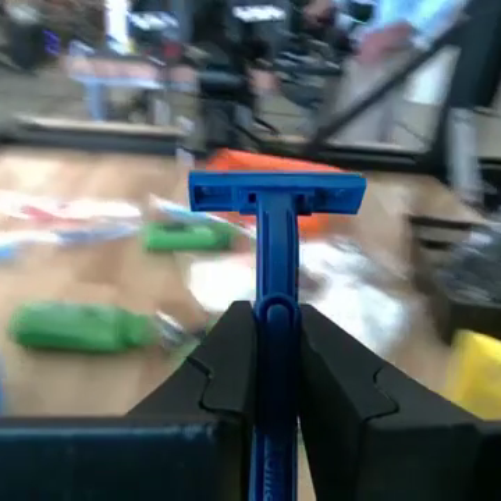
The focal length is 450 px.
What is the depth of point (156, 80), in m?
1.751
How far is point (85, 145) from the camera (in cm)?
76.0
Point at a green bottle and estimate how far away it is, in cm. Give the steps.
Location: (53, 324)
Endpoints: (12, 322), (156, 333)
Size in the image = sqrt((156 - 12)^2 + (333 - 322)^2) = 144 px
Actual size ≈ 10.7 cm
Depth = focal length * actual size / size in the image = 450 * 10.7 / 144 = 33.4 cm
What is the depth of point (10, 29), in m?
4.779
